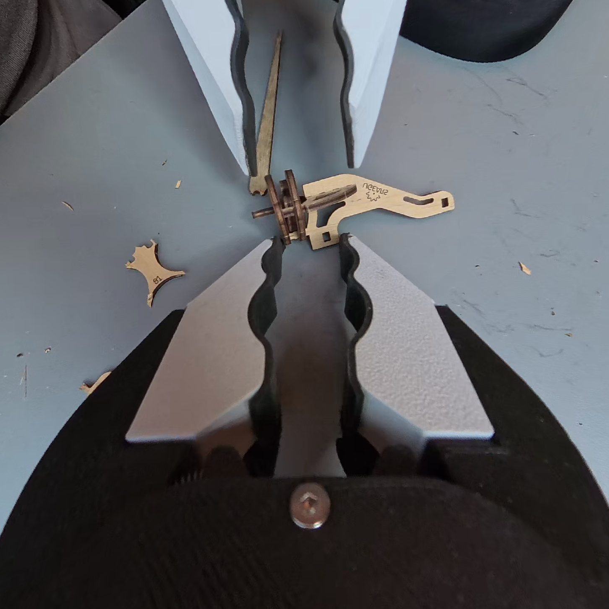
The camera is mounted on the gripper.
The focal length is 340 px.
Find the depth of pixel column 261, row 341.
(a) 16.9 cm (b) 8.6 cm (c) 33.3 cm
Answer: b
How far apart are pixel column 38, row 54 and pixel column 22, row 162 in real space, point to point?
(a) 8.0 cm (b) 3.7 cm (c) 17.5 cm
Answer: a
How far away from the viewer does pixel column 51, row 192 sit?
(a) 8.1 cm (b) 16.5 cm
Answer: b
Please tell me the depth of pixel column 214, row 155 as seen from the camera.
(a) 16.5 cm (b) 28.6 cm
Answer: a
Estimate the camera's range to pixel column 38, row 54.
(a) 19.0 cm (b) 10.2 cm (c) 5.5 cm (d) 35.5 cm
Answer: a
